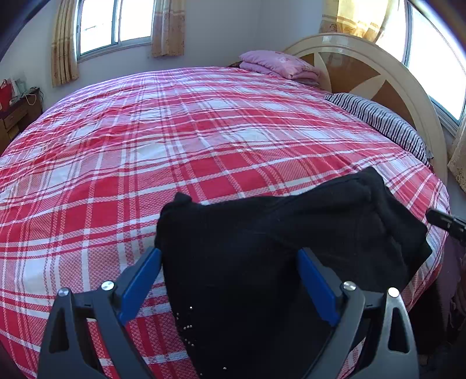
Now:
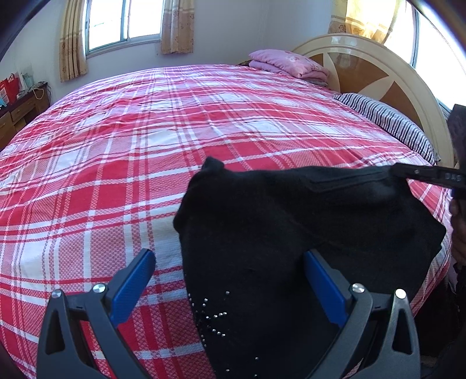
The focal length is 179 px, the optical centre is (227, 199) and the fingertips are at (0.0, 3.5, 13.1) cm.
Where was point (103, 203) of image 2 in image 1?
[97, 222]
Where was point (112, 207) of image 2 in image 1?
[106, 225]
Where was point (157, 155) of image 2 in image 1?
[146, 170]
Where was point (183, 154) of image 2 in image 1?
[171, 169]
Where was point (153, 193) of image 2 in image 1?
[143, 210]
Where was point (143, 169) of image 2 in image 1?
[132, 186]
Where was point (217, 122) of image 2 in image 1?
[204, 132]
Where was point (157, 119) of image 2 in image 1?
[146, 130]
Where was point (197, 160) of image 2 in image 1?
[184, 175]
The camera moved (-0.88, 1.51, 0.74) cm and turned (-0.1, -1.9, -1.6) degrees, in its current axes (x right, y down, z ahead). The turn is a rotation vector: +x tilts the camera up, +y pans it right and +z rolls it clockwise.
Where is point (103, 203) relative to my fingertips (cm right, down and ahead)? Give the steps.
Match in image 1: (97, 222)
Lens distortion: too large to triangulate
Depth by eye ≈ 14.5 cm
Right of the camera ≈ -12.1 cm
Down from the camera ≈ 0.5 cm
Offset = (right, down, depth) − fingertips = (-12.1, 0.5, 14.5) − (0.0, 3.5, 13.1) = (-12.1, -3.0, 1.4) cm
Between the fingers? no
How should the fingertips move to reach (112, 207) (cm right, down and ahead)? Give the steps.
Match in image 1: (106, 225)
Lens distortion: too large to triangulate
Depth by eye ≈ 14.4 cm
Right of the camera ≈ -10.9 cm
Down from the camera ≈ 0.8 cm
Offset = (right, down, depth) − fingertips = (-10.9, 0.8, 14.4) − (0.0, 3.5, 13.1) = (-10.9, -2.7, 1.3) cm
Between the fingers? no
